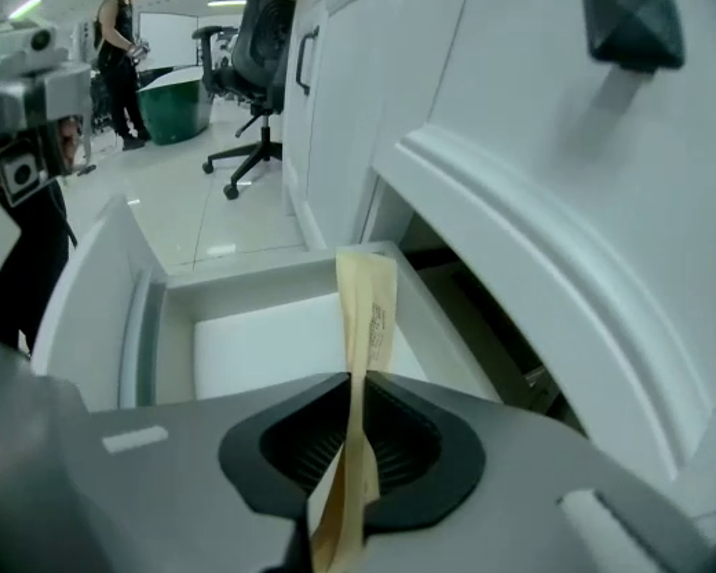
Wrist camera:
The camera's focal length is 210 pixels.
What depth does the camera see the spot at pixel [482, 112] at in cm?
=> roughly 6.6 cm
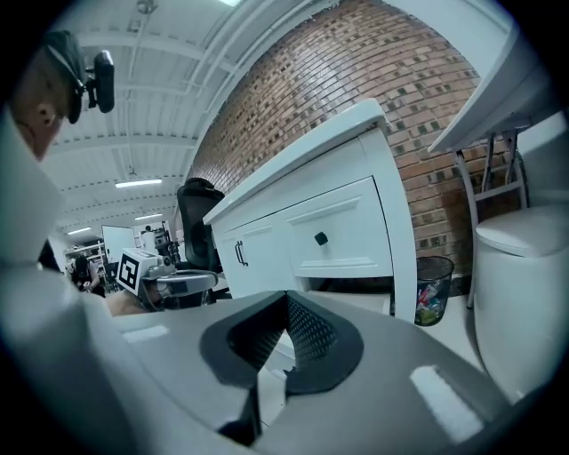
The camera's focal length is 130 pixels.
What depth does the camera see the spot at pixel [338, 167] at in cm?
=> roughly 27.1 cm
